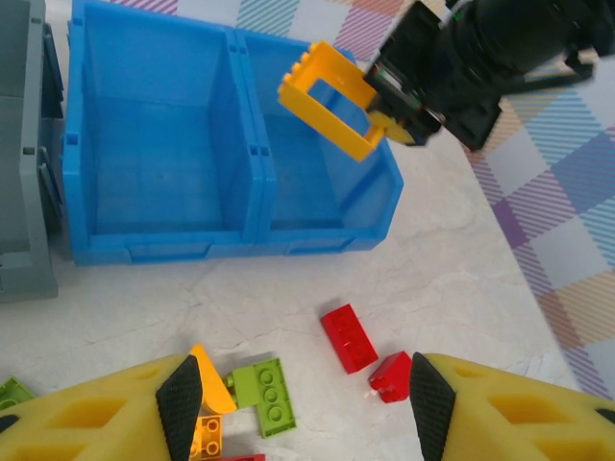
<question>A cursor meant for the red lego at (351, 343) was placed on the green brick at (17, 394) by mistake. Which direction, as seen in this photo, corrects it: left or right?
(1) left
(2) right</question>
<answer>(2) right</answer>
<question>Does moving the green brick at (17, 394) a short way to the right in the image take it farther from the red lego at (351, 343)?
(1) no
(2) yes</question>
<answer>(1) no</answer>
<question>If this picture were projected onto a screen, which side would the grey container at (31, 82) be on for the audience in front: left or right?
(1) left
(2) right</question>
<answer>(1) left</answer>
